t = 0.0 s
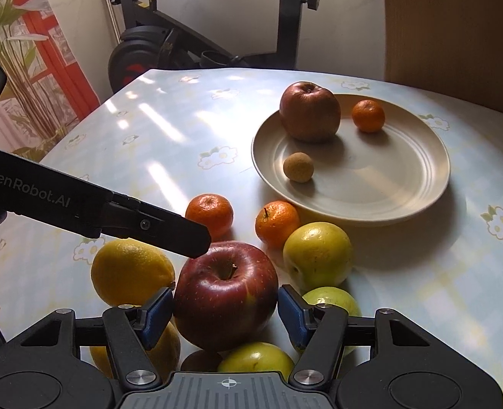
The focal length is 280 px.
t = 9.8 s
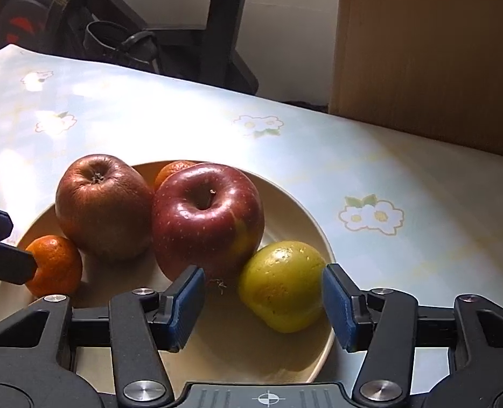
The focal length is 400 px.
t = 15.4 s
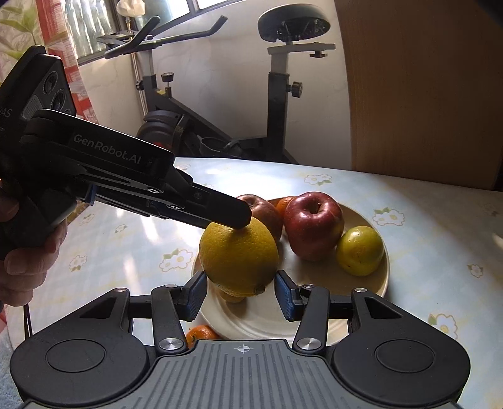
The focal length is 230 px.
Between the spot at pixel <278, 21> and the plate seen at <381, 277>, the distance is 57 cm.
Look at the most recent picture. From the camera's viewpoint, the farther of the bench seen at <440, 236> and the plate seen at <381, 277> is the bench.
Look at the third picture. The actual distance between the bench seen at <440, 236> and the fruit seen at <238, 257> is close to 25 cm.
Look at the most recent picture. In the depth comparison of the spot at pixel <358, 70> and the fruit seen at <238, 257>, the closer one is the fruit seen at <238, 257>.
